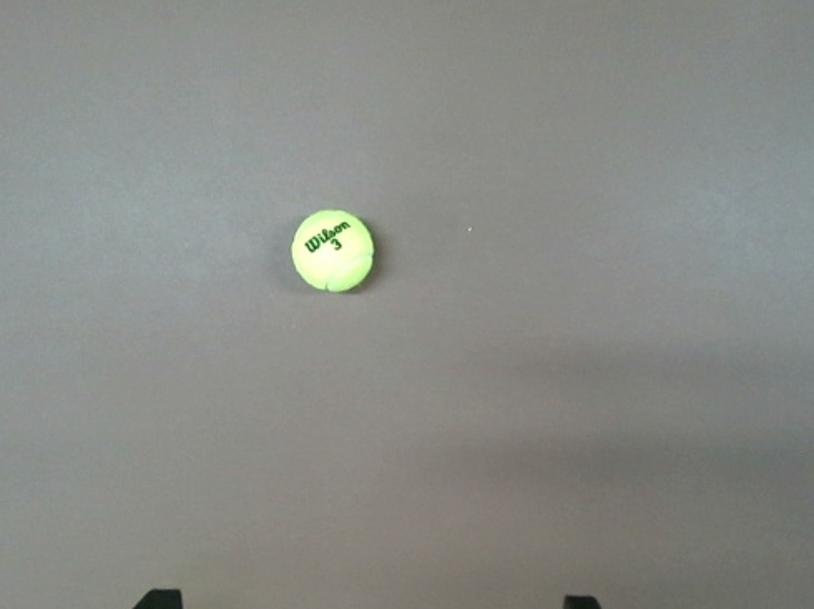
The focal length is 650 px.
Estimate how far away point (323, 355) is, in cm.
60.2
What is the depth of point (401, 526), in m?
0.631
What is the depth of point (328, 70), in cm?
56.0
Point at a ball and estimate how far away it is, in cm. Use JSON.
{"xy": [334, 253], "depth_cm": 52.7}
